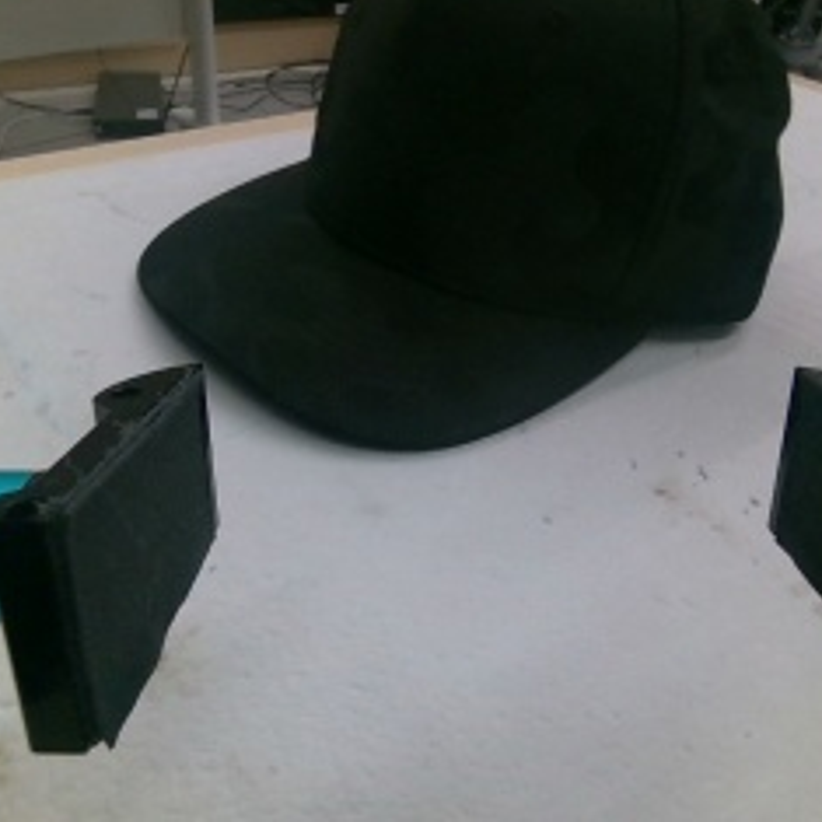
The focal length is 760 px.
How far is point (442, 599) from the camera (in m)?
0.18
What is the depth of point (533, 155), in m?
0.24
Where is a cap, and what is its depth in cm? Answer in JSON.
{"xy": [522, 215], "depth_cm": 24.7}
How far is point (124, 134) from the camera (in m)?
2.04
